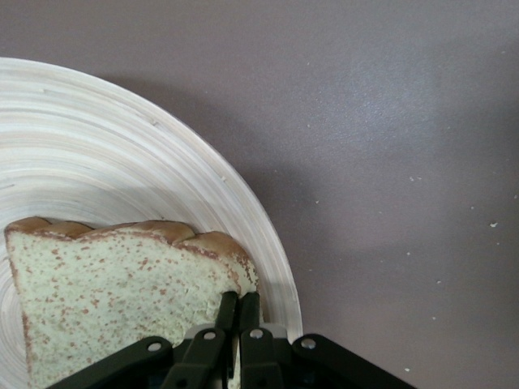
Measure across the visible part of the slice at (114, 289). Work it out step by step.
Physical size ≈ 12.8 cm
Opposite edges: (21, 305), (254, 266)
Apparent size = √((254 - 21)² + (305 - 266)²) = 236 px
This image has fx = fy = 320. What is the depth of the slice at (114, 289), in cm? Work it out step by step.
Depth = focal length × physical size / apparent size = 320 × 12.8 / 236 = 17.4 cm
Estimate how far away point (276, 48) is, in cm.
18.4
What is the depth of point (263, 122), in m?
0.19
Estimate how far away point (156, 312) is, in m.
0.16
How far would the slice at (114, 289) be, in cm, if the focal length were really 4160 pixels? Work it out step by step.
Depth = focal length × physical size / apparent size = 4160 × 12.8 / 236 = 225.6 cm
